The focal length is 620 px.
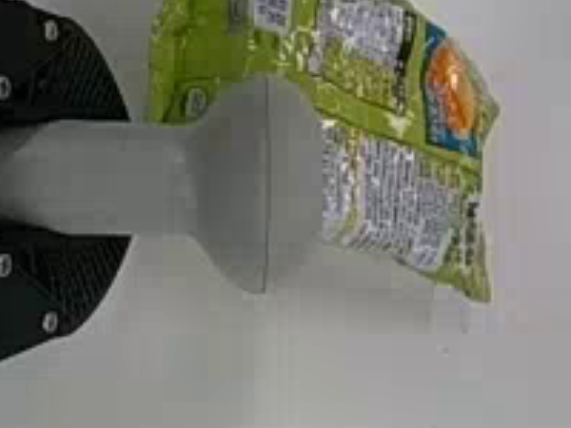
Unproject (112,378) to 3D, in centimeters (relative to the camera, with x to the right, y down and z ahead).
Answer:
(-7.6, 7.3, 28.6)

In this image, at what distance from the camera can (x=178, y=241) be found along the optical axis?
1.003ft

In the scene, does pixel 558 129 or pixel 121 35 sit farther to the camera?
pixel 558 129

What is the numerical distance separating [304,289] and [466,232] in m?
0.10

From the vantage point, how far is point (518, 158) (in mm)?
448

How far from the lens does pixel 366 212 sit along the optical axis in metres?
0.29

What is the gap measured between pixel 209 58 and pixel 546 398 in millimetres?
348

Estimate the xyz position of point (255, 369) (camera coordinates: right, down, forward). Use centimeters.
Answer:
(-1.5, 7.9, 32.4)

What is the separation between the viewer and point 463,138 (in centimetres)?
34.0

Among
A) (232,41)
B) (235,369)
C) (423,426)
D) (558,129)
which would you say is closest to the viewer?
(232,41)

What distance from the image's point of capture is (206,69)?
0.875 ft

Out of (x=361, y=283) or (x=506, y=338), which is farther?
(x=506, y=338)

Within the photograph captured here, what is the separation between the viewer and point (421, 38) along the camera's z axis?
0.33m

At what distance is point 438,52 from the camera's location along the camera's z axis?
1.096 feet

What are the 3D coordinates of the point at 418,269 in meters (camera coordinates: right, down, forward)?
(0.071, 0.029, 0.330)

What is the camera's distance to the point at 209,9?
0.888ft

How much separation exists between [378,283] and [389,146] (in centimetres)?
9.7

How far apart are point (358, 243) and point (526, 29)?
0.28 metres

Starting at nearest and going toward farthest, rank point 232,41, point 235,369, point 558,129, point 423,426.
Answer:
1. point 232,41
2. point 235,369
3. point 423,426
4. point 558,129

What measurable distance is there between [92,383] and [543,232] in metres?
0.34

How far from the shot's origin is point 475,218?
35.6 centimetres

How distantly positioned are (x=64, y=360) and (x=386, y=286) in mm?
184

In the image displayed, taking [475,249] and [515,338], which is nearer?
[475,249]
